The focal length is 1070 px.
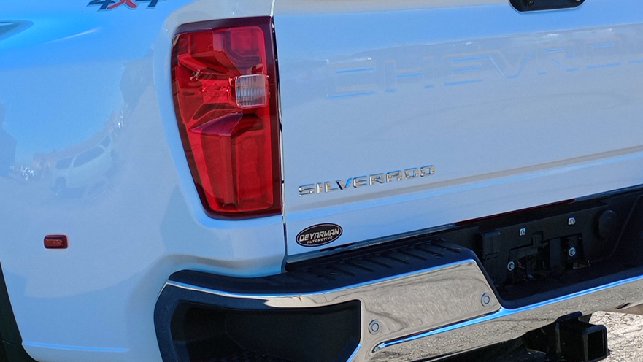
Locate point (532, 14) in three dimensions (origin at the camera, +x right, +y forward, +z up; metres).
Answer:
(0.61, 3.15, 0.49)

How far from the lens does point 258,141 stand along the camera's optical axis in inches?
104

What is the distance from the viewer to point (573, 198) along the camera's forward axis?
11.1 ft

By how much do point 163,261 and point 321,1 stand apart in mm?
778

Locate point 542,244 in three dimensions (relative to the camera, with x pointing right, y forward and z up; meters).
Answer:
(0.67, 3.34, -0.19)

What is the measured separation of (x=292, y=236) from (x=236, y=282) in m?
0.19

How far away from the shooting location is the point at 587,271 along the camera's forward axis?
11.1 feet

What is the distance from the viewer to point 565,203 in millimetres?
3384

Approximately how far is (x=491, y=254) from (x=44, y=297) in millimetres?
1292

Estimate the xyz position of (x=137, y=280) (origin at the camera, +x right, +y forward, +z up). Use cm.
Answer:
(-48, 276, -26)

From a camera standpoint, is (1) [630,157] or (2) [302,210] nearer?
(2) [302,210]

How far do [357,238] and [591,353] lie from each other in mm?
1057

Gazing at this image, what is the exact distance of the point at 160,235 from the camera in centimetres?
270

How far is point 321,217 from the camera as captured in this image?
276 centimetres

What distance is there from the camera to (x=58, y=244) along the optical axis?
9.35 feet

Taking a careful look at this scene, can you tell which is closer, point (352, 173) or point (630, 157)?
point (352, 173)

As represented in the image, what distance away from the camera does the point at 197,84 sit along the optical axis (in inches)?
103

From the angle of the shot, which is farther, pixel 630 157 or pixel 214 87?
pixel 630 157

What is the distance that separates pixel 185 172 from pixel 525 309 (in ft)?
3.53

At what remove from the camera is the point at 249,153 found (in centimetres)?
264

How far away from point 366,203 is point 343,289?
306 millimetres
